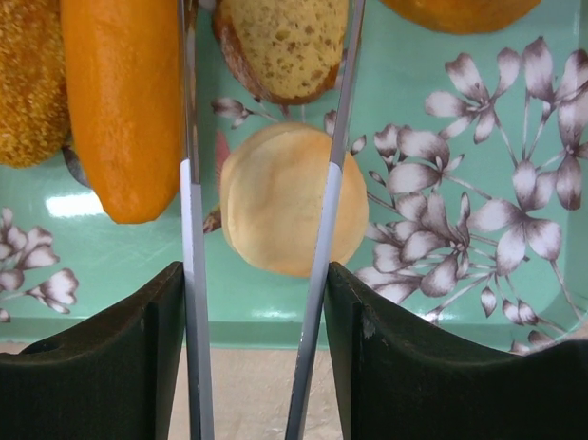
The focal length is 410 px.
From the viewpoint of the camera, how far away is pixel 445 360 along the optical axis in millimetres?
64

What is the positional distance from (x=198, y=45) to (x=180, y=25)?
0.119 feet

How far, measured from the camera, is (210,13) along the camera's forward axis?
0.237m

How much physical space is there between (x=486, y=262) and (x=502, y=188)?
0.045 m

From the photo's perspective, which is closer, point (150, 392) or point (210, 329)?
point (150, 392)

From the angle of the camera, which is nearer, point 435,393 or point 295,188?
point 435,393

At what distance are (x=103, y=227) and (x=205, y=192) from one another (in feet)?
0.225

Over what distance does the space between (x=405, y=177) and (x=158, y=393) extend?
193 mm

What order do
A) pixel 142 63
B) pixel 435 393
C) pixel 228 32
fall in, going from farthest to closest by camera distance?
pixel 228 32
pixel 142 63
pixel 435 393

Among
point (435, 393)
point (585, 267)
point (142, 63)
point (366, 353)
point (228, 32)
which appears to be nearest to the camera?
point (435, 393)

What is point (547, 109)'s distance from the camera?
250 mm

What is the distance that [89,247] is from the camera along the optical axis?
24.8 cm

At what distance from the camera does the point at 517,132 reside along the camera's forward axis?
25.0 centimetres

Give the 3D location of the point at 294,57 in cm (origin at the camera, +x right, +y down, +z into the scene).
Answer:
(0.0, -8.7, 22.0)

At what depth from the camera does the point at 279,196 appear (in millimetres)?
196

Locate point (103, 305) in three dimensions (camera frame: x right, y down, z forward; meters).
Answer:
(-0.122, 0.055, 0.251)

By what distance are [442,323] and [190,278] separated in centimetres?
17.9

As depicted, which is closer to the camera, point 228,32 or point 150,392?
point 150,392

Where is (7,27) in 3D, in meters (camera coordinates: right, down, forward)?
(-0.137, -0.093, 0.185)

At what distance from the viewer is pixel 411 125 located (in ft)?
0.813

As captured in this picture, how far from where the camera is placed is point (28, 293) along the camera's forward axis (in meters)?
0.249

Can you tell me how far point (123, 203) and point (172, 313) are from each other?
10.3 cm

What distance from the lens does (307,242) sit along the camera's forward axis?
20.5 centimetres
